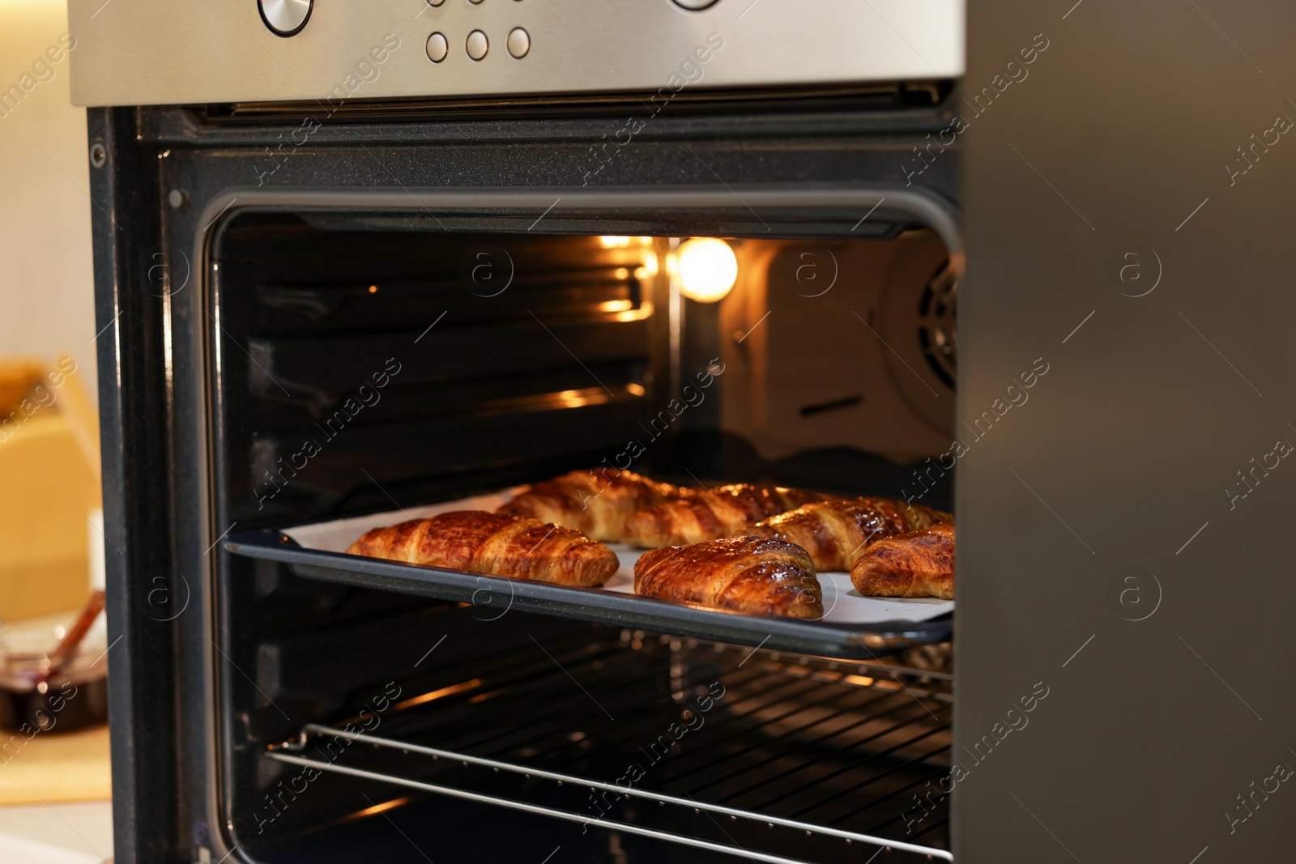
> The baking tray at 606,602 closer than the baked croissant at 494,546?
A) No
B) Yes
B) Yes
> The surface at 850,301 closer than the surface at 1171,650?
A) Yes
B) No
B) No
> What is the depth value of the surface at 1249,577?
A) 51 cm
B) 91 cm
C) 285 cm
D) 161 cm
B) 91 cm
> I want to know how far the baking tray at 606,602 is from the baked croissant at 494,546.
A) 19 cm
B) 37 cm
A) 19 cm
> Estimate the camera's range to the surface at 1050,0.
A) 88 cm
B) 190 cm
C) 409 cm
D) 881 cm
A) 88 cm
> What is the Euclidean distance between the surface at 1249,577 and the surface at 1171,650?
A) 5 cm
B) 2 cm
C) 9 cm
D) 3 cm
A) 5 cm
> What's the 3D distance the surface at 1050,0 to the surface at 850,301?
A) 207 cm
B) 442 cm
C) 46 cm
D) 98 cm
C) 46 cm
